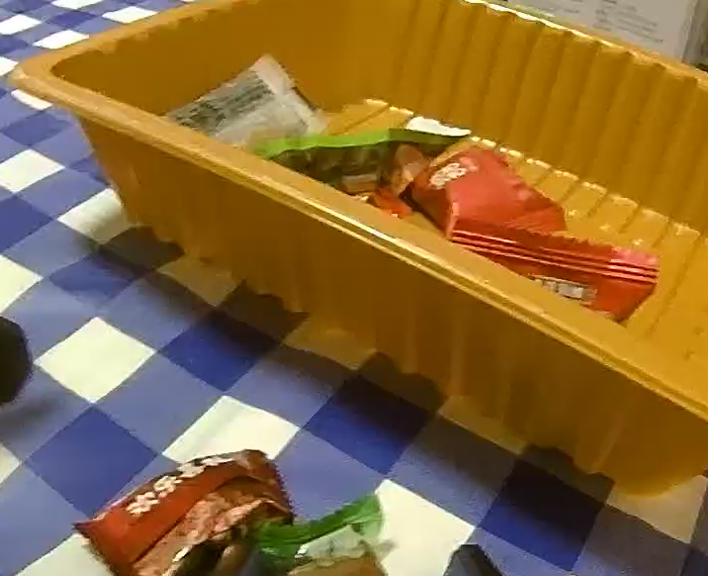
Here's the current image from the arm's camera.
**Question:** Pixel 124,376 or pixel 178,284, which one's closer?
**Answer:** pixel 124,376

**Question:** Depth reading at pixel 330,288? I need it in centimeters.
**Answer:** ~22 centimeters

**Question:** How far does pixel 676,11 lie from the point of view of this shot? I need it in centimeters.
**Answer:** ~43 centimeters

